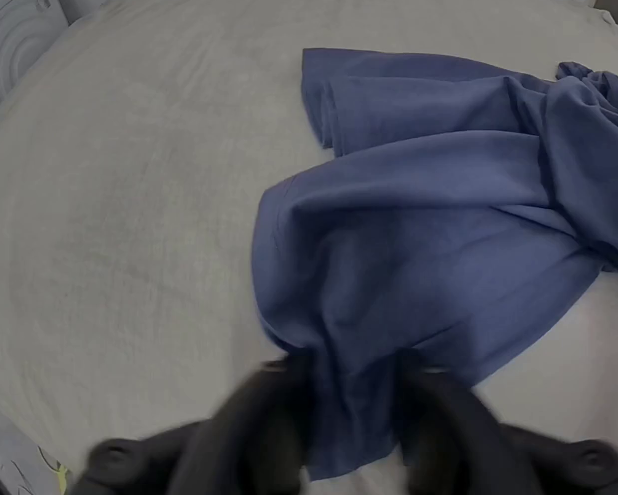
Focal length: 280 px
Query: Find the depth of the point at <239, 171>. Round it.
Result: roughly 16cm
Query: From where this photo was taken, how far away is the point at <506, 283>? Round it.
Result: roughly 13cm
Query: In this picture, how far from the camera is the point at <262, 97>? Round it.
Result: roughly 18cm
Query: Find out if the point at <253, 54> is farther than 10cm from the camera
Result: yep
